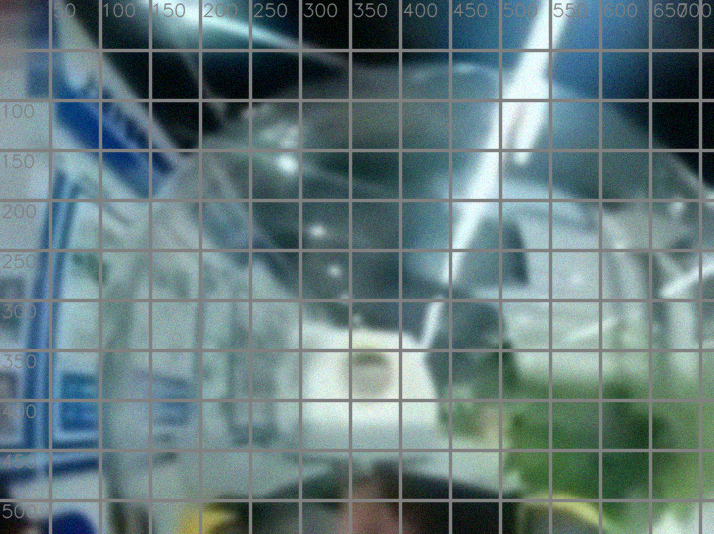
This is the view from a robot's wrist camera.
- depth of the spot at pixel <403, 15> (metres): 2.39
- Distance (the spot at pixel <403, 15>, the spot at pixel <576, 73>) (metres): 1.01
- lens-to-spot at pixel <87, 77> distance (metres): 1.99
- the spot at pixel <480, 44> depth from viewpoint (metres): 2.48
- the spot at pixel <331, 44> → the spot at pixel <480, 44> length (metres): 0.80
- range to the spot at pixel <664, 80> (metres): 2.37
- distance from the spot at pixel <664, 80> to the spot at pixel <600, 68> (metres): 0.38
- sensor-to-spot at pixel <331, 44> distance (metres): 2.66
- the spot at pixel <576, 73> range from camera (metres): 2.55
